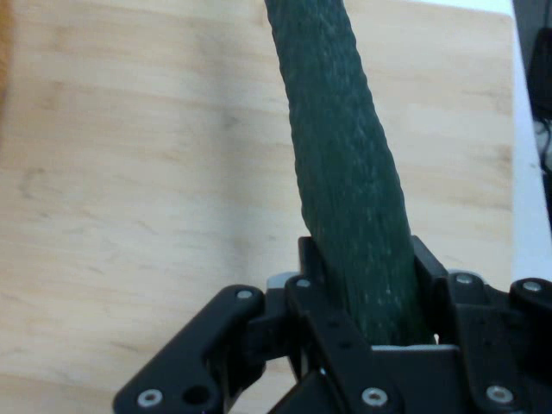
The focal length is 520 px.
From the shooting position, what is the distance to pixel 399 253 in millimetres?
166

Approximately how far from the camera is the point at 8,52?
36.8cm

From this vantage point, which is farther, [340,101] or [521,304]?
[340,101]

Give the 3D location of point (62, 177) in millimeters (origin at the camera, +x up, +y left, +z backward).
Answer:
(19, 137, -337)

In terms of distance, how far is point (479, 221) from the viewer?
0.334 metres

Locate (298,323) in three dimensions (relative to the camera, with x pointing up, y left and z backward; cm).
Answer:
(-2.9, -0.6, -13.1)

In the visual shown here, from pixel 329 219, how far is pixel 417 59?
257 mm

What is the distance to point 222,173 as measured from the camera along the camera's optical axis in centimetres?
34.2

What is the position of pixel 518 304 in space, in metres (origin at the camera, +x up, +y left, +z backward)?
(-0.027, -0.066, -0.145)

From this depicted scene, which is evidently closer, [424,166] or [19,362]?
[19,362]

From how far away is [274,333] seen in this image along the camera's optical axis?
142 millimetres

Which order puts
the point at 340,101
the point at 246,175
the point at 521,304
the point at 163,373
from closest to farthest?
1. the point at 163,373
2. the point at 521,304
3. the point at 340,101
4. the point at 246,175

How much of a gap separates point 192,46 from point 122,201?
131mm

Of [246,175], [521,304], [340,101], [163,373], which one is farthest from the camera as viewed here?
[246,175]

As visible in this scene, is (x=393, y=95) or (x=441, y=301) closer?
(x=441, y=301)

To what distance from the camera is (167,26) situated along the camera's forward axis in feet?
1.285

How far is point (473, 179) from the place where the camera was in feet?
1.136

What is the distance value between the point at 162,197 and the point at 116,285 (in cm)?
6.2

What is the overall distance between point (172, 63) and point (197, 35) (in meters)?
0.031

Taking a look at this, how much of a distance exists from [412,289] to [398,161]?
200mm

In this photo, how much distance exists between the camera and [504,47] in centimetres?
39.3

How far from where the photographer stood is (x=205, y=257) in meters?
0.318
